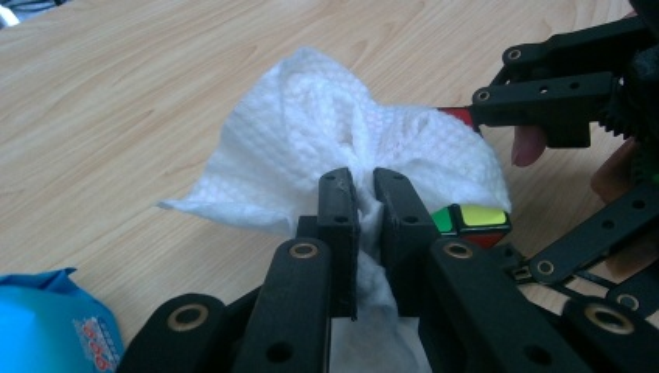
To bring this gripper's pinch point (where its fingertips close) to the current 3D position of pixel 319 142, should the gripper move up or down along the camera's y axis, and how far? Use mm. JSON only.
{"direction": "up", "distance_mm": 23}

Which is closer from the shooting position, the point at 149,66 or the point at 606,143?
the point at 606,143

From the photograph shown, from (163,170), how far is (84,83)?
0.392ft

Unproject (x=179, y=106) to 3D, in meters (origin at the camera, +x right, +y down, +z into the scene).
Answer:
(-0.109, -0.059, 0.245)

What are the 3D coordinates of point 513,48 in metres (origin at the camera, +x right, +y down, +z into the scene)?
(0.081, -0.061, 0.148)

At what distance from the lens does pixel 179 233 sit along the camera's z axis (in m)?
0.191

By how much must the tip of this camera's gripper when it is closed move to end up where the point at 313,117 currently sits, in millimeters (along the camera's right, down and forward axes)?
(-16, -33, 11)

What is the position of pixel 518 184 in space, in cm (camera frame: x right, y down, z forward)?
(11.5, -0.2, 20.5)

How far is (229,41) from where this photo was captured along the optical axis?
28.6cm

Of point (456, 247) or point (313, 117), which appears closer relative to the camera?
point (456, 247)

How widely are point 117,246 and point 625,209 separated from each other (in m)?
0.229

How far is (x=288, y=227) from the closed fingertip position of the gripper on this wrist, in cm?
2.5

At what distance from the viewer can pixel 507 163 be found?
8.38 inches

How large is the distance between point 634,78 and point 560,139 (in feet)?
0.147

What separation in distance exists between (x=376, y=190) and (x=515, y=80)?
10.0 cm

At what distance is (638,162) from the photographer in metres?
0.114

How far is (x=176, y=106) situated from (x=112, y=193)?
0.077 metres

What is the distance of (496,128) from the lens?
0.229 metres

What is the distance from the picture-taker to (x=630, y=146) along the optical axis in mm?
149

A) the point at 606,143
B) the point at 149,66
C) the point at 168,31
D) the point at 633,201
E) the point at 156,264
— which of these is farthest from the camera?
the point at 168,31

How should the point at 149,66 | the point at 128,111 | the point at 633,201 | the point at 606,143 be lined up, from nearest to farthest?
the point at 633,201, the point at 606,143, the point at 128,111, the point at 149,66

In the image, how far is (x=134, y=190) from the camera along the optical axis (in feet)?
0.679

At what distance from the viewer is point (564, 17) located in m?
0.297

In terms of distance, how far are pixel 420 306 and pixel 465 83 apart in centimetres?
22.0

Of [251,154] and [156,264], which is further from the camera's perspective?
[156,264]

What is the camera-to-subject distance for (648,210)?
0.335ft

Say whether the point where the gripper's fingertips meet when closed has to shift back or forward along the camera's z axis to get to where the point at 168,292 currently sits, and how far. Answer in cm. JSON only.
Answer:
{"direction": "forward", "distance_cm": 5.9}
